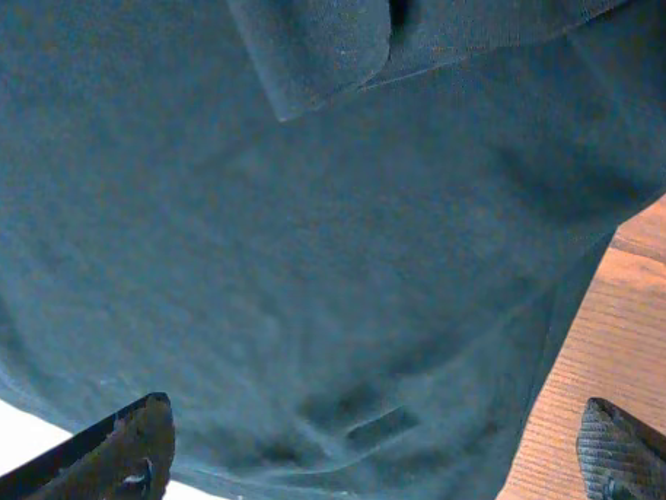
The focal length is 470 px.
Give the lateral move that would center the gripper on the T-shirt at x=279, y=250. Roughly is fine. Looks like 5 centimetres left.
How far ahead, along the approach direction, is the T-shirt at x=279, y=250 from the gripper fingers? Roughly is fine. 15 centimetres more.
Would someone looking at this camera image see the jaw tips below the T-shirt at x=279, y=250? Yes.
